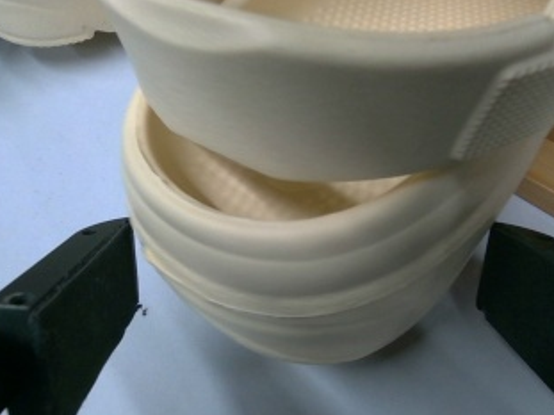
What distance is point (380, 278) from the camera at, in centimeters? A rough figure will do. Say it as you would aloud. seven centimetres
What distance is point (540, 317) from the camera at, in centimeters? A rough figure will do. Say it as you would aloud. eight centimetres
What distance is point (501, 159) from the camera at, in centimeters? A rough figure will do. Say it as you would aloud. six centimetres
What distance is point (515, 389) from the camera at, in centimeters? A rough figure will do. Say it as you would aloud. eleven centimetres
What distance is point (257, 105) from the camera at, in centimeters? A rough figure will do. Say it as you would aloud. five centimetres
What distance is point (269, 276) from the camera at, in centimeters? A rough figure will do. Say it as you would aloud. seven centimetres
